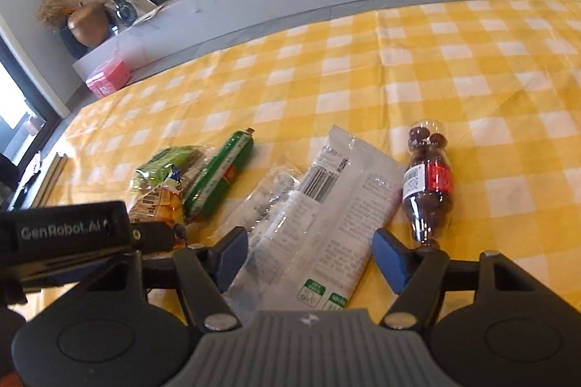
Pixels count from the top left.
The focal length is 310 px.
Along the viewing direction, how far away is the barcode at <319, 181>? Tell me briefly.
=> About 176 millimetres from the camera.
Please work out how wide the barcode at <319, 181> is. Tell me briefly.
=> Roughly 17 millimetres.
